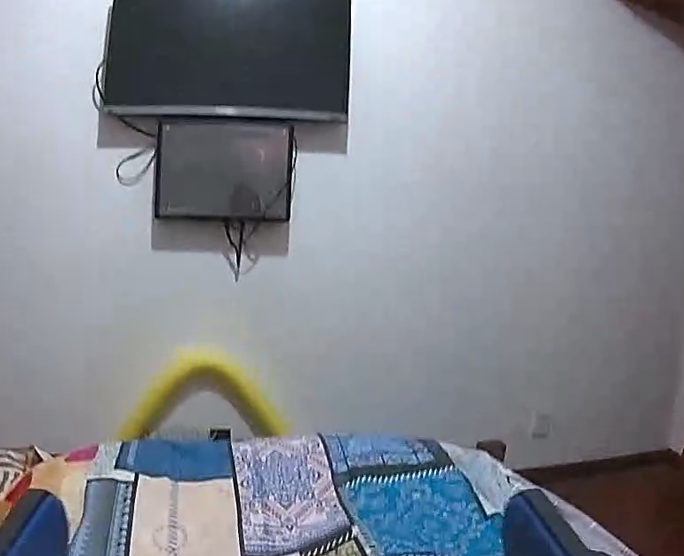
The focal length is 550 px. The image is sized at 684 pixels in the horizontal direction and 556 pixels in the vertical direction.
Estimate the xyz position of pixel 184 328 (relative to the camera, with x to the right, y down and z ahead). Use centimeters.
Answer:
(-48.3, 15.0, 162.2)

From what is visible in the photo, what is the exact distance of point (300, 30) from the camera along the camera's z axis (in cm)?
154.2

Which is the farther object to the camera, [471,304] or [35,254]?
[471,304]

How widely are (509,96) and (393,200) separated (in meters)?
0.591

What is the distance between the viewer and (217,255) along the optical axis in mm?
1626

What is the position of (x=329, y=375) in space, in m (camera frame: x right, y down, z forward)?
(-0.040, 0.314, 1.748)

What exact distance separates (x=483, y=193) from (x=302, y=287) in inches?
27.52

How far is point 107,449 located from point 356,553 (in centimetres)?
50.7

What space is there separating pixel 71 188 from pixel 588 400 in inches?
80.81

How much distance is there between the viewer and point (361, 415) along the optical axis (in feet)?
5.880

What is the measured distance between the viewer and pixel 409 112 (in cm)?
172.1

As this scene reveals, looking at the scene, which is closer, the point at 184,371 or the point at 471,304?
the point at 184,371

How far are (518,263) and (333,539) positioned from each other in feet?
4.569

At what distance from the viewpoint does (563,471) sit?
2.025 m

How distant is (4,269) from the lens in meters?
1.463

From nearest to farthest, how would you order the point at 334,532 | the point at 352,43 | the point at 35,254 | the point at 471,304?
the point at 334,532, the point at 35,254, the point at 352,43, the point at 471,304

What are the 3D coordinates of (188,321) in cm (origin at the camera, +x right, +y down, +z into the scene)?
(-46.9, 13.1, 162.4)

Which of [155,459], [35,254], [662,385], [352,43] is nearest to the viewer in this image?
[155,459]

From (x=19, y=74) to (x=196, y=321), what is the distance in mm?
993

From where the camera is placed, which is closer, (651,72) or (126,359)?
(126,359)

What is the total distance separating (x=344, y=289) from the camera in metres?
1.731

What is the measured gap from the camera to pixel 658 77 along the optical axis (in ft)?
6.456

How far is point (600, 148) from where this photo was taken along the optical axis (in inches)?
75.56
